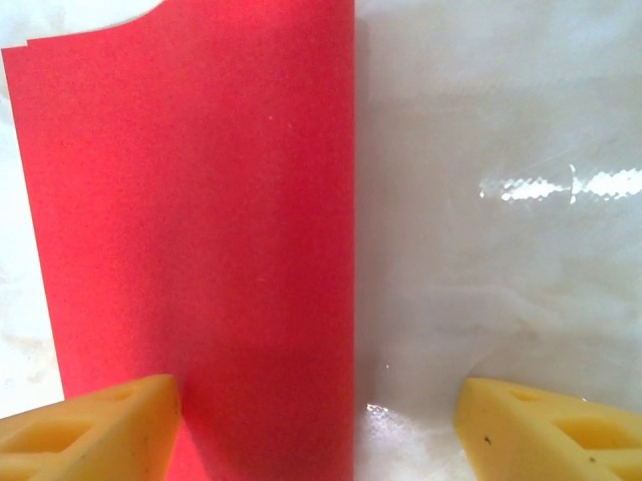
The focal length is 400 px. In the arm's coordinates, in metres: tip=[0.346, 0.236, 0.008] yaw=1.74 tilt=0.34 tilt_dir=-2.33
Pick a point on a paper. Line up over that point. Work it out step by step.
Paper: at (191, 251)
Where the gripper would land: (324, 393)
Offset right in the picture ≈ -0.031 m
Offset up in the picture ≈ 0.034 m
Picture right, in the arm's axes = (cos(yaw), sin(yaw)) = (cos(1.74), sin(1.74)) = (-0.168, 0.986)
Picture up, in the arm's axes = (-sin(yaw), cos(yaw)) = (-0.986, -0.168)
Move = offset right × picture right + offset up × picture up = -0.031 × (-0.168, 0.986) + 0.034 × (-0.986, -0.168) = (-0.028, -0.036) m
Goal = tip + move = (0.346, 0.236) + (-0.028, -0.036) = (0.318, 0.200) m
Length of the move = √((-0.028)² + (-0.036)²) = 0.046 m
Lined up already (within 0.02 m)? 0.046 ≥ 0.02, so no
